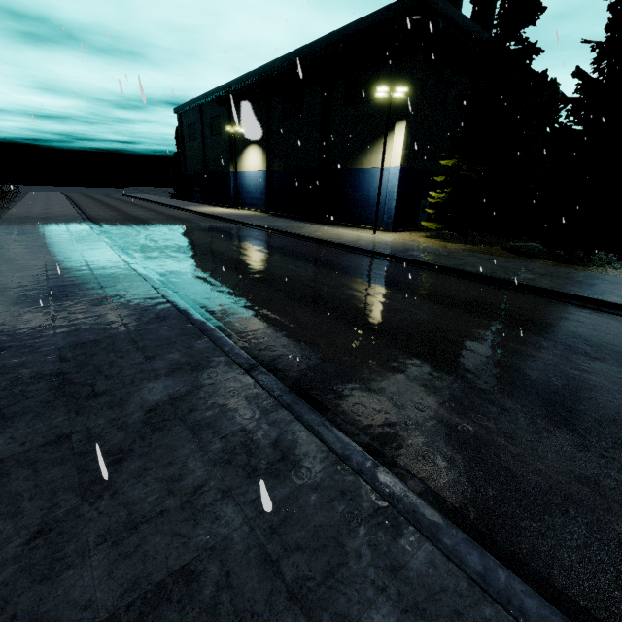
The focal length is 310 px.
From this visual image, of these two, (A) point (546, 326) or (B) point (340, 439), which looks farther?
(A) point (546, 326)

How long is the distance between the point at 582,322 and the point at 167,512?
37.6 feet

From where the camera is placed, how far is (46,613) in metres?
2.36

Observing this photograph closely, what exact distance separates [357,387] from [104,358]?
4713 millimetres

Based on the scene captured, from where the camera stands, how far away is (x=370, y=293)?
11055mm

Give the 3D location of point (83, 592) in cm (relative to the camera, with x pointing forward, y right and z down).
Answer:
(249, -182, 225)

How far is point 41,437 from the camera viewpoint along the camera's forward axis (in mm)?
3947

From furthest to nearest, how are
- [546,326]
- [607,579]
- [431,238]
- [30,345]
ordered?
[431,238], [546,326], [30,345], [607,579]

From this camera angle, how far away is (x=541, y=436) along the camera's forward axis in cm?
471

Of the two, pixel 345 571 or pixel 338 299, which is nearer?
pixel 345 571

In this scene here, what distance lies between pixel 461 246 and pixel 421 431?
19767 millimetres

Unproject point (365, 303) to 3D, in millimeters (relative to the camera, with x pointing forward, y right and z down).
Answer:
(9977, 1761, -234)

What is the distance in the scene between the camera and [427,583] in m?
2.64

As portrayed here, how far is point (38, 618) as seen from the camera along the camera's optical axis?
2330 millimetres

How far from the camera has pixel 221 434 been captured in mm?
4121

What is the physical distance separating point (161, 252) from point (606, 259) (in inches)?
1011

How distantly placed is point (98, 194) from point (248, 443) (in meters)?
86.9

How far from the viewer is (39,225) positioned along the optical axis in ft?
68.5

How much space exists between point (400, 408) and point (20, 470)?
16.6ft

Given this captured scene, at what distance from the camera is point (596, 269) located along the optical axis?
15938mm

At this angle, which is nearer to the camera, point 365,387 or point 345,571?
point 345,571

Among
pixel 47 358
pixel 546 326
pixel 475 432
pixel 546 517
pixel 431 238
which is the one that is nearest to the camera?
pixel 546 517

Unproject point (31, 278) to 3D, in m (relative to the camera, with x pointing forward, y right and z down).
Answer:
(10.11, -9.08, -1.06)
